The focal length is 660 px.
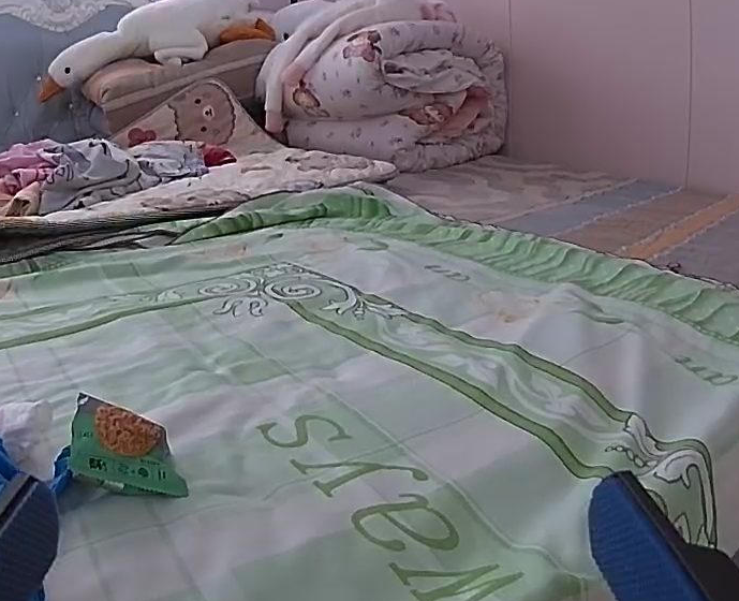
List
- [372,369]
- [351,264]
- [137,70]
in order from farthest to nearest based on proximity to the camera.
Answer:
[137,70]
[351,264]
[372,369]

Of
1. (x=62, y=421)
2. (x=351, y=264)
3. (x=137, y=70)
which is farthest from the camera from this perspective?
(x=137, y=70)

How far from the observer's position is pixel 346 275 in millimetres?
836

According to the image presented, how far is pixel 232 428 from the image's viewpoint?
0.467 m

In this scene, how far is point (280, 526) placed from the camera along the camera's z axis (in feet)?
1.196

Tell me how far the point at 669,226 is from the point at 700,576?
1.155 metres

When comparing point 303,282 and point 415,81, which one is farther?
point 415,81

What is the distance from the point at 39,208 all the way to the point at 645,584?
1.220m

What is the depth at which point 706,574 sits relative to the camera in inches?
3.11

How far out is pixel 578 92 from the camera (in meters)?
1.738

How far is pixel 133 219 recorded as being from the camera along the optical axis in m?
1.048

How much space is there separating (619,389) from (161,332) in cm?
44.4

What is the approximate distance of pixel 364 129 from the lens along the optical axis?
1694 mm

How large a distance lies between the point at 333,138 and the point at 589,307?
3.944 feet

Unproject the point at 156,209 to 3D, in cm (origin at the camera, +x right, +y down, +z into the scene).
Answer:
(-36.5, -15.6, 108.5)

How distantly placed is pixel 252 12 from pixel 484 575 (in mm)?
2190

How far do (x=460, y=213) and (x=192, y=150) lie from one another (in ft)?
2.455

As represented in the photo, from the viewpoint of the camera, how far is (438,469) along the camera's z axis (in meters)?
0.423

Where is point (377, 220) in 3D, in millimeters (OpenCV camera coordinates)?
(14, -139, 1142)

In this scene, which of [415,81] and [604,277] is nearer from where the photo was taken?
[604,277]

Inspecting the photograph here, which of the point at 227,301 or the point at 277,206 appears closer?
the point at 227,301

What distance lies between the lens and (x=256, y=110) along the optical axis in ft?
6.357

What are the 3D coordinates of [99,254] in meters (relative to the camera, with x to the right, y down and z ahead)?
(-0.419, -0.070, 0.964)
